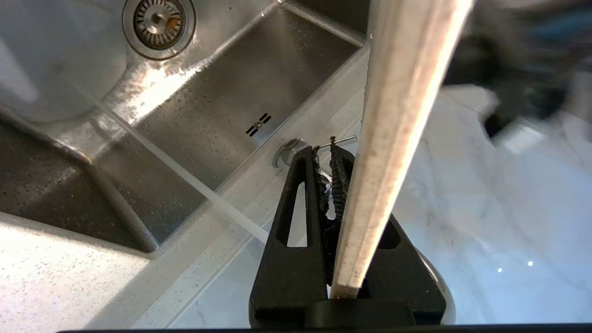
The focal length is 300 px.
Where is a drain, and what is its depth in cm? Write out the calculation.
Location: (157, 20)
Edge pixels: (123, 30), (194, 30)
Apparent size = 194 - 123 = 71 px
True size: about 10.8 cm
Distance from the camera = focal length * true size / apparent size = 300 * 10.8 / 71 = 45.6 cm
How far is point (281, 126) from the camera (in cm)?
50.4
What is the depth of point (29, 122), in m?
0.390
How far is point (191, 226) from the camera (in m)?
0.449
